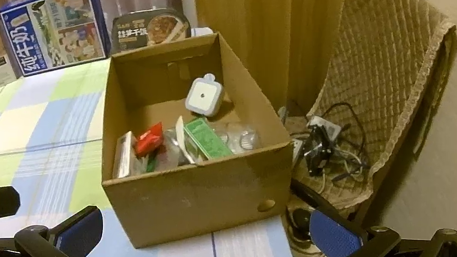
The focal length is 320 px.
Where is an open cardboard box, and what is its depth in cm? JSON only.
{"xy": [190, 200], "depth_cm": 35.7}
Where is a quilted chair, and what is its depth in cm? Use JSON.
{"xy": [390, 77], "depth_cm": 68.5}
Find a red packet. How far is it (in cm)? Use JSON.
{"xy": [150, 137], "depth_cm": 42.7}
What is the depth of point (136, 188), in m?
0.33
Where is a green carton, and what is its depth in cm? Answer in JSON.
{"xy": [210, 139], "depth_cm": 41.1}
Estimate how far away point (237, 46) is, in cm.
100.3
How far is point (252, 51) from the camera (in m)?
1.02
